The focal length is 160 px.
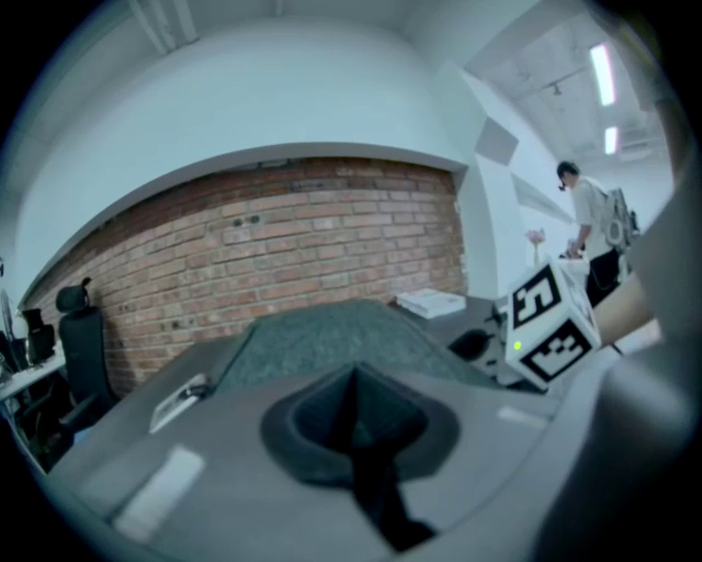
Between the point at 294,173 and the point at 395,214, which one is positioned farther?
the point at 395,214

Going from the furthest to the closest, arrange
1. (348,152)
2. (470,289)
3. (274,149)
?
1. (470,289)
2. (348,152)
3. (274,149)

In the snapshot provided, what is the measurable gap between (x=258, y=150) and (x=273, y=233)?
31.1 cm

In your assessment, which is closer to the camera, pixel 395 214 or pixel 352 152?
pixel 352 152

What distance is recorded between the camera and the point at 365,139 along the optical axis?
0.518 meters

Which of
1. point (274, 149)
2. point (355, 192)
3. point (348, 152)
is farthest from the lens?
point (355, 192)

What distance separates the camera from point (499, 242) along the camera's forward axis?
0.673m

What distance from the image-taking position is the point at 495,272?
69.3 centimetres

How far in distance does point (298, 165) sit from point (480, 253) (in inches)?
39.12

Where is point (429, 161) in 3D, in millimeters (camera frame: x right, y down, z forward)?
(382, -595, 666)

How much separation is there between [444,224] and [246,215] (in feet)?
3.117

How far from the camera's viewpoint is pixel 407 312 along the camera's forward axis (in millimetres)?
601

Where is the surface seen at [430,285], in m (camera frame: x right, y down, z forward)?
(0.399, 0.020, 0.794)

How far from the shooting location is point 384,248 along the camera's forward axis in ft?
2.342

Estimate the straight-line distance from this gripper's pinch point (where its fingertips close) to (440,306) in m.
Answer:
0.486

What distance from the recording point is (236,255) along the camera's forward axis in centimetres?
55.8

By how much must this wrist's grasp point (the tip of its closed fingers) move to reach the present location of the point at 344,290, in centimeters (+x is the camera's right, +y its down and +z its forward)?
(-3.8, -1.9, 56.8)

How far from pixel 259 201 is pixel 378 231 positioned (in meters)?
0.513

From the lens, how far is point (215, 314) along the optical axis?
0.545m

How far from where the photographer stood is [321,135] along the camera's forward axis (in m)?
0.474

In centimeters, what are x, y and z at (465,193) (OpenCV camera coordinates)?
(63.7, -49.7, 75.4)

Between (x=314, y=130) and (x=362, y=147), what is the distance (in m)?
0.195

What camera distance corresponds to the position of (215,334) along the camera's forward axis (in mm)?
546

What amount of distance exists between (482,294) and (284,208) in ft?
3.544

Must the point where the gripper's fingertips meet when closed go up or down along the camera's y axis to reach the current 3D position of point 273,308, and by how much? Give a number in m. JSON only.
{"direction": "down", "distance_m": 0.053}

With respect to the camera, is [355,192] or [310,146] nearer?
[310,146]

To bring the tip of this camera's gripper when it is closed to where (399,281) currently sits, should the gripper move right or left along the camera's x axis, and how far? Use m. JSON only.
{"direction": "right", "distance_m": 0.212}
